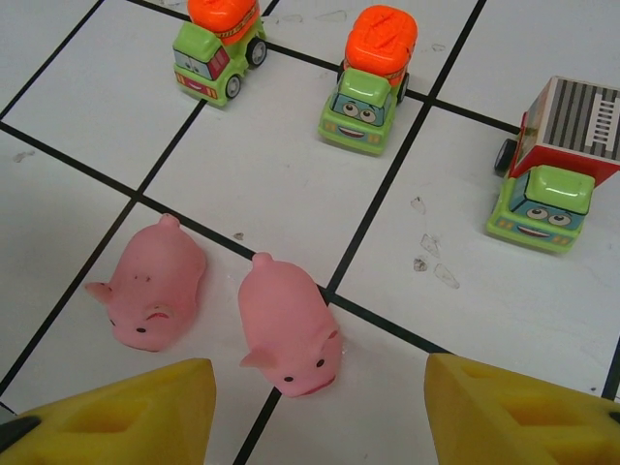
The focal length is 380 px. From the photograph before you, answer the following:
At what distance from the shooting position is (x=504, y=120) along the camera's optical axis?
0.166 m

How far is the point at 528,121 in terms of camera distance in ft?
0.455

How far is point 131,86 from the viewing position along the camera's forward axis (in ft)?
0.651

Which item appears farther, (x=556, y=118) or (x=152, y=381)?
(x=556, y=118)

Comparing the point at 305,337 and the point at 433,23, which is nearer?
the point at 305,337

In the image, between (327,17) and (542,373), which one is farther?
(327,17)

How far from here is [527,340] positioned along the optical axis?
136 mm

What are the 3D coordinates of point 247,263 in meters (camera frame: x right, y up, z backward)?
(-0.026, -0.011, -0.159)

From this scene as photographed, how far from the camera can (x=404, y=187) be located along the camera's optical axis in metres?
0.161

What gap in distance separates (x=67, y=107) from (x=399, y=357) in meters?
0.205

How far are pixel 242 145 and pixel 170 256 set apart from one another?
2.60 inches

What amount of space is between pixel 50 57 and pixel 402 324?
234 mm

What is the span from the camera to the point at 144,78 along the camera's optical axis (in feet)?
0.653

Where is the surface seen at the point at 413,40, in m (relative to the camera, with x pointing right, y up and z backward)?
(0.040, 0.075, -0.146)

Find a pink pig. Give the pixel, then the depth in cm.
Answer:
(289, 325), 12.3 cm

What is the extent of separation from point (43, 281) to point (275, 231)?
10.6 cm

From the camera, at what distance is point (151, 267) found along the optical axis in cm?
13.6

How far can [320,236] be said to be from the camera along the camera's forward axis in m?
0.159
